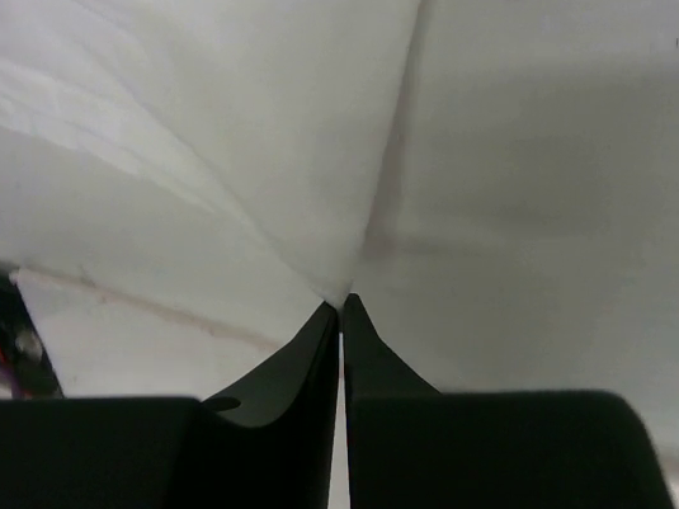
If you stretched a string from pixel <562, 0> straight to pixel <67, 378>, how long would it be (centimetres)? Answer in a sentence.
The distance of pixel <562, 0> from pixel <67, 378> is about 34.9 centimeters.
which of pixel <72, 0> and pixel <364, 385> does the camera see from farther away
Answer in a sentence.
Of pixel <72, 0> and pixel <364, 385>, the one farther from the camera is pixel <72, 0>.
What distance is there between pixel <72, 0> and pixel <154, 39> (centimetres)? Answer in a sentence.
The Euclidean distance from pixel <72, 0> to pixel <154, 39> measures 4.7 centimeters.
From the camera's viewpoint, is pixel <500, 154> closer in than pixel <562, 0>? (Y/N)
N
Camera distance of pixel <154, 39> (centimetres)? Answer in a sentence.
Pixel <154, 39> appears at a camera distance of 17.5 centimeters.
